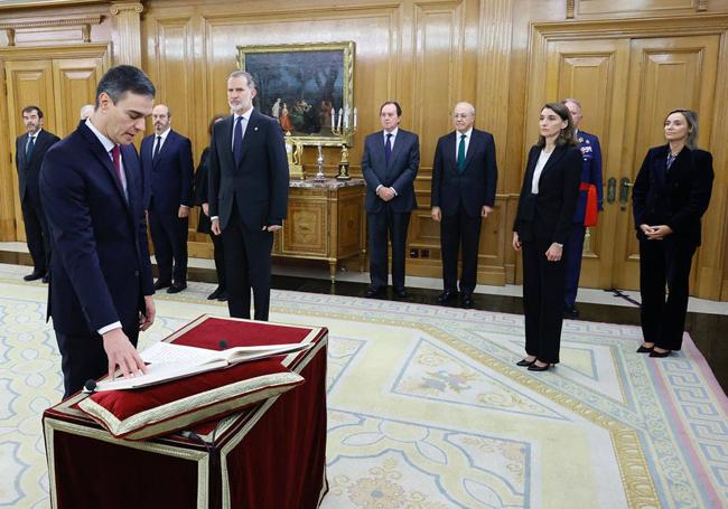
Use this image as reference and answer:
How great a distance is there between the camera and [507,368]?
12.5 feet

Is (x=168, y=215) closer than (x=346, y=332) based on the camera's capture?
No

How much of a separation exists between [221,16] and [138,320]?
5.52 m

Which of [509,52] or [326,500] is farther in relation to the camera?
[509,52]

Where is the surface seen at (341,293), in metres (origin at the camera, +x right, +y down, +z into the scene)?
(-0.22, 0.37, 5.73)

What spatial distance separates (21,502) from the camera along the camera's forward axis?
2365mm

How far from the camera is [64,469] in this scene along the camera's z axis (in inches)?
62.2

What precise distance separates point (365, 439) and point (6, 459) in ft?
5.26

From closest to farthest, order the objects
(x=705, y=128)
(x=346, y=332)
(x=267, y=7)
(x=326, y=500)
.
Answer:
1. (x=326, y=500)
2. (x=346, y=332)
3. (x=705, y=128)
4. (x=267, y=7)

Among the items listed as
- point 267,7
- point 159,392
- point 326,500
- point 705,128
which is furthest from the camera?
point 267,7

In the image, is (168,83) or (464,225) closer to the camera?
(464,225)

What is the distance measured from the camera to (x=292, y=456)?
1.91m

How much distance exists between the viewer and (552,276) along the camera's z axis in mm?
3568

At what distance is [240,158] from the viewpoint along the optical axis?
12.6 ft

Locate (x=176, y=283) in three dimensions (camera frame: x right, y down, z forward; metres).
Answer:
(-1.77, 0.28, 5.73)

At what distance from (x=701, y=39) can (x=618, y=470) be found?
173 inches

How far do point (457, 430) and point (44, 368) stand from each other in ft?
8.30

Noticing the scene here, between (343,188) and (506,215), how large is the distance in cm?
167

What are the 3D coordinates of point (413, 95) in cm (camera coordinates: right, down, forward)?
(51, -164, 625)

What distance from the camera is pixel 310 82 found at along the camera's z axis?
21.5ft

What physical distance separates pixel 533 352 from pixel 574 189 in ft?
3.53

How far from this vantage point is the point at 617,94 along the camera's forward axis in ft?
18.6

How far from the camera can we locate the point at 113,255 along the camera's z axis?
1.94 metres
